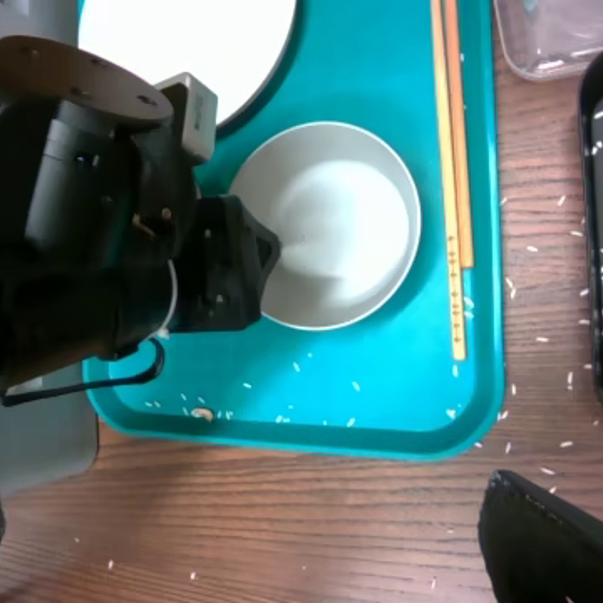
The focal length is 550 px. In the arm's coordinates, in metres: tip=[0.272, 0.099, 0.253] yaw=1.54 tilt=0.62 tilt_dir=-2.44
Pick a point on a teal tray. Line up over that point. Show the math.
Teal tray: at (419, 409)
Spot straight below the gripper: (425, 363)
Gap right in the image ≈ -0.003 m
Gap up in the image ≈ -0.028 m
Image right, in the arm's axes = (cos(yaw), sin(yaw)) = (cos(1.54), sin(1.54)) = (0.031, 1.000)
Image up, in the arm's axes = (-sin(yaw), cos(yaw)) = (-1.000, 0.031)
Move = gap right · image right + gap up · image up = -0.003 · (0.031, 1.000) + (-0.028) · (-1.000, 0.031) = (0.028, -0.004) m
Goal = tip + move = (0.272, 0.099) + (0.028, -0.004) = (0.300, 0.095) m
Distance to move = √(0.028² + (-0.004)²) = 0.028 m
Lined up already (within 0.02 m)? 0.028 ≥ 0.02, so no
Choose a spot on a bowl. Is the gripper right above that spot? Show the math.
Bowl: at (322, 185)
Spot straight below the gripper: (425, 363)
Gap right in the image ≈ -0.064 m
Gap up in the image ≈ 0.114 m
Image right, in the arm's axes = (cos(yaw), sin(yaw)) = (cos(1.54), sin(1.54)) = (0.031, 1.000)
Image up, in the arm's axes = (-sin(yaw), cos(yaw)) = (-1.000, 0.031)
Move = gap right · image right + gap up · image up = -0.064 · (0.031, 1.000) + 0.114 · (-1.000, 0.031) = (-0.116, -0.060) m
Goal = tip + move = (0.272, 0.099) + (-0.116, -0.060) = (0.156, 0.039) m
Distance to move = √((-0.116)² + (-0.060)²) = 0.131 m
Lined up (within 0.02 m)? 0.131 ≥ 0.02, so no
